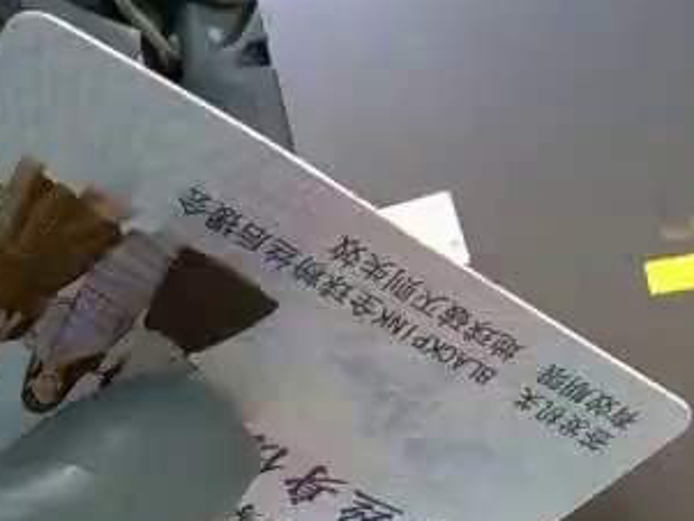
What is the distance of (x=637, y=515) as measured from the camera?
40.6 centimetres

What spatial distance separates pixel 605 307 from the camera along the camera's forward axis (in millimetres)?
387

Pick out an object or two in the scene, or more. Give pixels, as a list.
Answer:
- card [257, 330]

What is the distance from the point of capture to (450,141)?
1.286 feet

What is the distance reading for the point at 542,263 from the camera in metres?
0.39

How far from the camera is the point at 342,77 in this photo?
15.77 inches

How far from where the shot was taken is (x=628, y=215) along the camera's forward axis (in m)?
0.37
